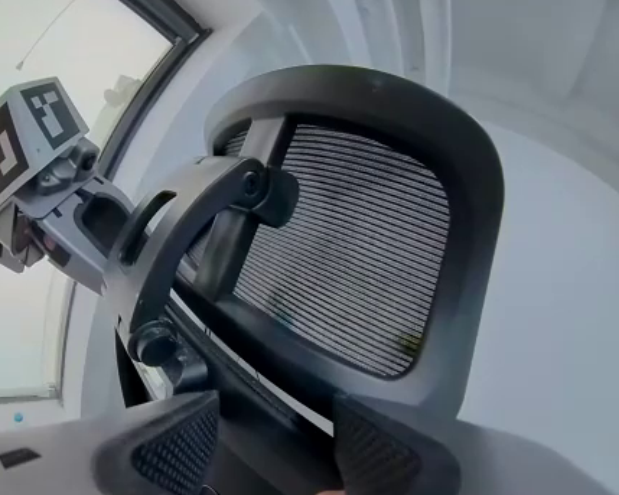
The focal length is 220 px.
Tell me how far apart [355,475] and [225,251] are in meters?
0.120

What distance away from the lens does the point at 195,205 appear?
0.092 metres

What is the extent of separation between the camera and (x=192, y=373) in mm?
80

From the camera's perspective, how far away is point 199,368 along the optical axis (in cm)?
8.3

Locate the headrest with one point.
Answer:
(347,241)

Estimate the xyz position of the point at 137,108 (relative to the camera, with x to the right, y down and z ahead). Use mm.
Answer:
(-570, -523, 586)

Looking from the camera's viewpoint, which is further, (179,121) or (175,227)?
(179,121)

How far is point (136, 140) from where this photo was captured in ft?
1.842

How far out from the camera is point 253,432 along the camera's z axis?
0.076 metres

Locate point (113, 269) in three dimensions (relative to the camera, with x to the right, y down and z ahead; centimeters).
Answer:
(-11.4, 0.8, 9.7)

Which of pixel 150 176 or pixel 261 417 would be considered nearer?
pixel 261 417

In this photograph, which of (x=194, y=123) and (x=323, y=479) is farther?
(x=194, y=123)

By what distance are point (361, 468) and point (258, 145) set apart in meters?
0.170

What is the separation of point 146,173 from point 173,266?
1.752ft

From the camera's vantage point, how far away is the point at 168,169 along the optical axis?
478 millimetres

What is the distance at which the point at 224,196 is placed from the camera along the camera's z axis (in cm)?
10.1

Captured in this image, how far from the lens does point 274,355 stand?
0.306 feet
